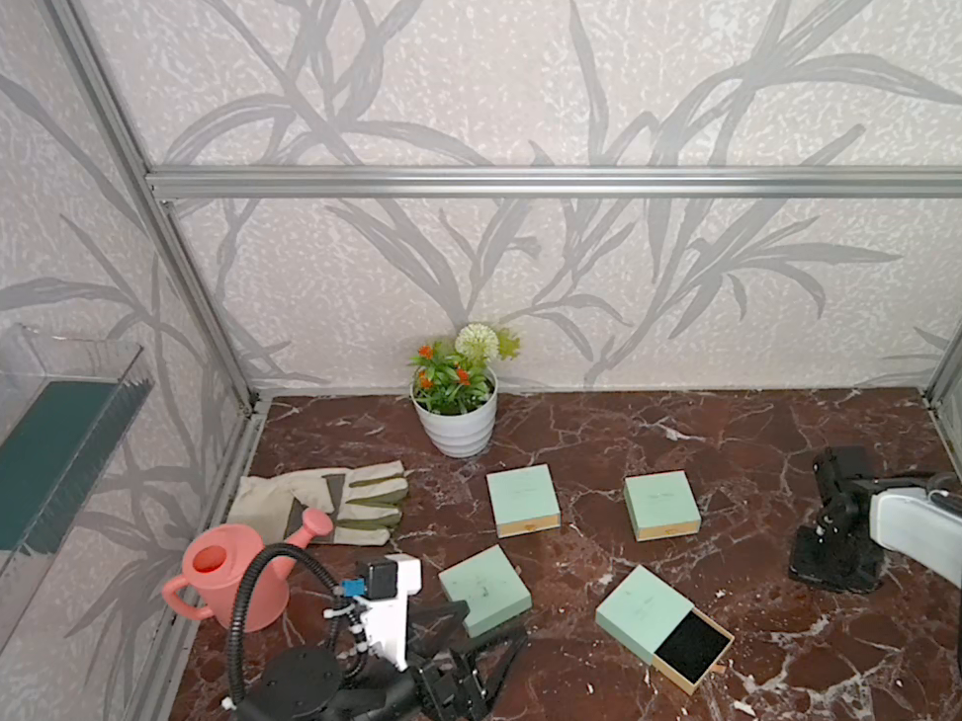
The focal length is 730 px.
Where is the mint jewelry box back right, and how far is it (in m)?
(662, 506), 1.055 m
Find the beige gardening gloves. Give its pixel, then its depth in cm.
(363, 503), 107.9 cm
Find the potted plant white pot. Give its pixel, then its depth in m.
(470, 433), 1.095 m
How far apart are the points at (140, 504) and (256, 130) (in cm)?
51.7
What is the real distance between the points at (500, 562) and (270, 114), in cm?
64.3
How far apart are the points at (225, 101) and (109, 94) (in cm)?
12.7
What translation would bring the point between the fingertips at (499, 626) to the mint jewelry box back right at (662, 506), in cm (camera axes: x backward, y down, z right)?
-37.2, -8.8, 20.5
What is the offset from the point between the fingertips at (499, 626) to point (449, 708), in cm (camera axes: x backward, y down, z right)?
8.2, 4.9, -3.5
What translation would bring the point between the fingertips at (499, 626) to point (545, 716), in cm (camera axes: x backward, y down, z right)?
-20.5, 15.8, 3.8
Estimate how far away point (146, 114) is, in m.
0.902
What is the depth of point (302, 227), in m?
1.034
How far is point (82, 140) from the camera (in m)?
0.865
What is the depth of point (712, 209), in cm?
102.0
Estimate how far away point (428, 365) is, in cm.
102.1
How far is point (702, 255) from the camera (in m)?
1.077
